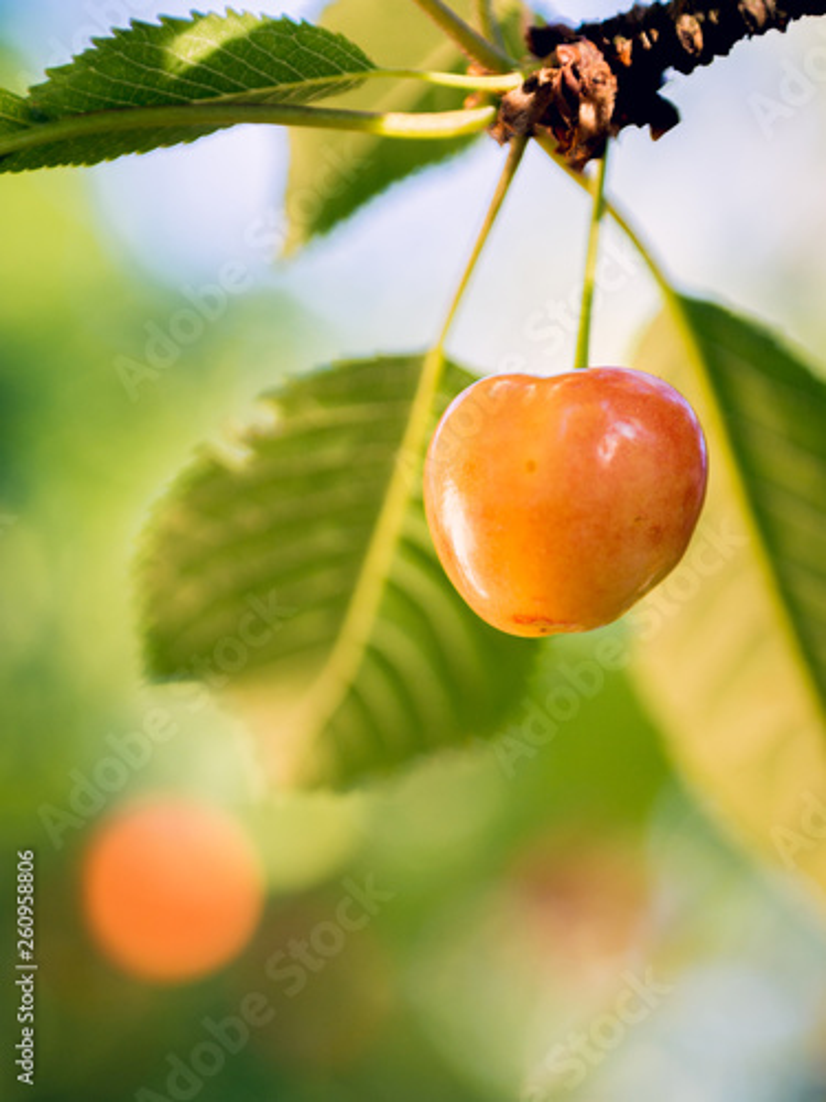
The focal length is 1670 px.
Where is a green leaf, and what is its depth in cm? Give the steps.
Location: (307, 578)
Endpoints: (263, 402), (386, 768)
Size in the image = sqrt((386 - 263)**2 + (768 - 402)**2) = 386 px
Real size ~ 4.0 cm
Distance from the camera = focal length * real size / size in the image = 1670 * 4.0 / 386 = 17.3 cm
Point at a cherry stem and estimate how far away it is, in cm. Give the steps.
Location: (591, 265)
Endpoints: (580, 369), (606, 146)
Size in the image = sqrt((606 - 580)**2 + (369 - 146)**2) = 225 px
Real size ~ 1.7 cm
Distance from the camera = focal length * real size / size in the image = 1670 * 1.7 / 225 = 12.6 cm
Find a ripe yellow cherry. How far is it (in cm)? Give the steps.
Location: (564, 494)
Endpoints: (443, 565), (697, 419)
Size in the image = sqrt((697 - 443)**2 + (565 - 419)**2) = 293 px
Real size ~ 2.2 cm
Distance from the camera = focal length * real size / size in the image = 1670 * 2.2 / 293 = 12.5 cm
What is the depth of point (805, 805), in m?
0.164
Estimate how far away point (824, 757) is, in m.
0.162
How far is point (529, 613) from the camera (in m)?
0.125
